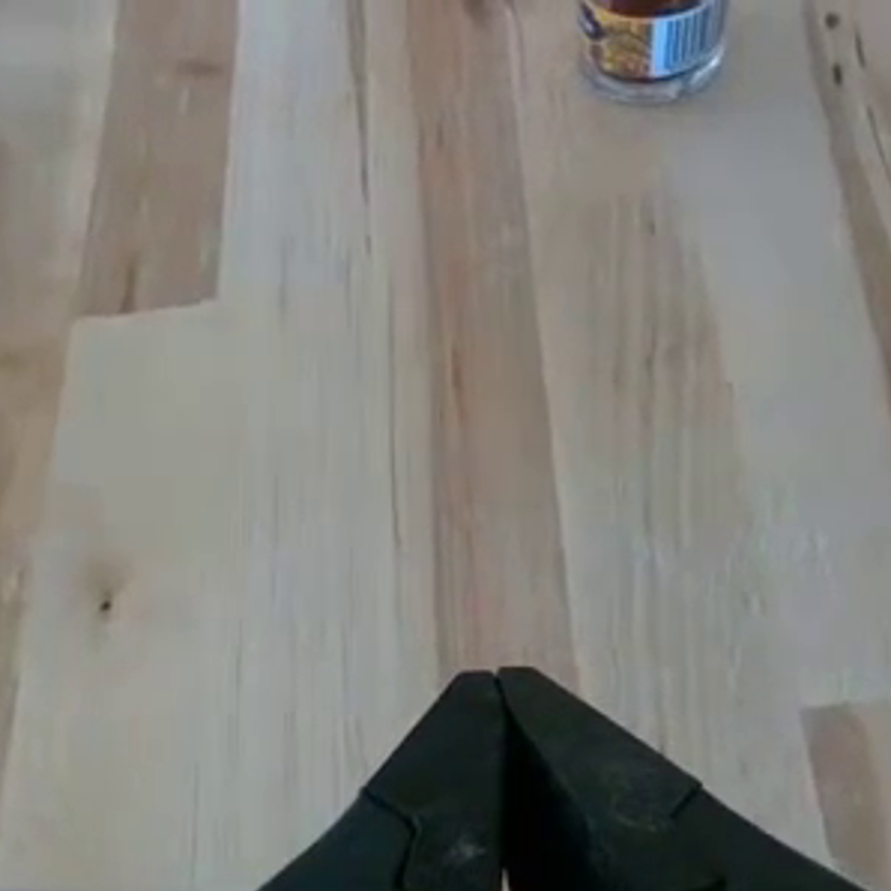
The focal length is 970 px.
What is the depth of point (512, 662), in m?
0.212
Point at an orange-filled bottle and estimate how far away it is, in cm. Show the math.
Pixel: (653, 73)
Edges: (584, 49), (725, 49)
Size in the image = 725 - 584 = 141 px
Real size ≈ 3.8 cm
Depth = focal length * real size / size in the image = 970 * 3.8 / 141 = 26.1 cm
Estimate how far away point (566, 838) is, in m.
0.074
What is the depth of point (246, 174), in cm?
29.0
